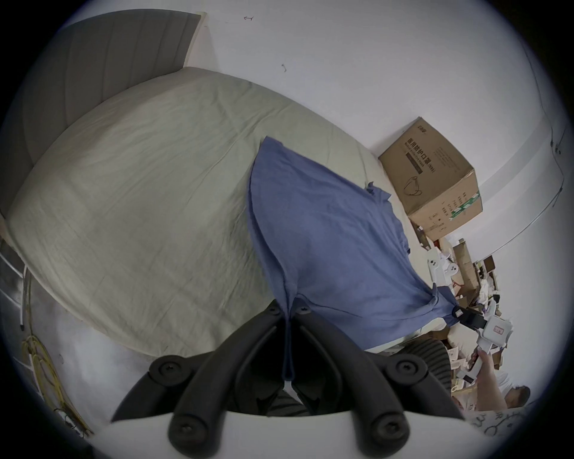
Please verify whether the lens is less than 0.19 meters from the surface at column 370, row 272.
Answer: no
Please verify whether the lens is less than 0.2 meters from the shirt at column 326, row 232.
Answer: no
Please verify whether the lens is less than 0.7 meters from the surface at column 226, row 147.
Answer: yes
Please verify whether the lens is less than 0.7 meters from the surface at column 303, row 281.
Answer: yes
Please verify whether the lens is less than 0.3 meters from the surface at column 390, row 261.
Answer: no
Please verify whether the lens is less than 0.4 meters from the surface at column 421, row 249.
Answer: no
